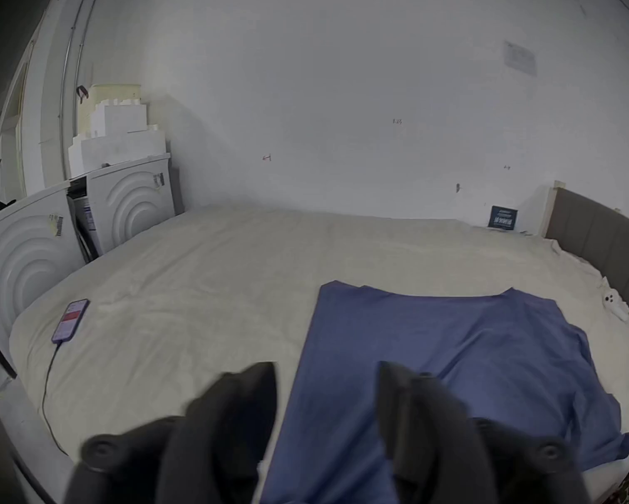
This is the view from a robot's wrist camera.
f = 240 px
which farther the spot at pixel (x=408, y=307) or the spot at pixel (x=459, y=267): The spot at pixel (x=459, y=267).
lens-to-spot at pixel (x=465, y=271) distance: 58.7 cm.
distance from camera to the spot at pixel (x=321, y=396): 29.6 cm.
camera depth of the spot at pixel (x=409, y=179): 104.6 cm.
range to the spot at pixel (x=519, y=169): 86.9 cm.
